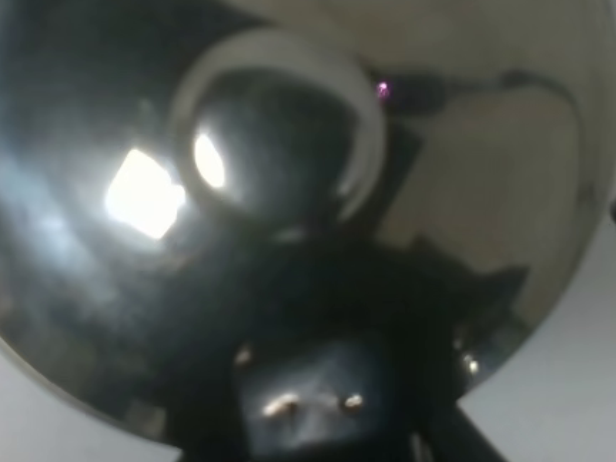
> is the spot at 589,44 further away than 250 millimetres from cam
nope
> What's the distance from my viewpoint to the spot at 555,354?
roughly 18.9 centimetres
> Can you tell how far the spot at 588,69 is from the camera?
roughly 17.4 centimetres
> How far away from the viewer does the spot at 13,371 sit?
roughly 18.6 centimetres
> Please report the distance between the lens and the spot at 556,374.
roughly 18.9 centimetres
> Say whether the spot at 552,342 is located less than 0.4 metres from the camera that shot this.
yep
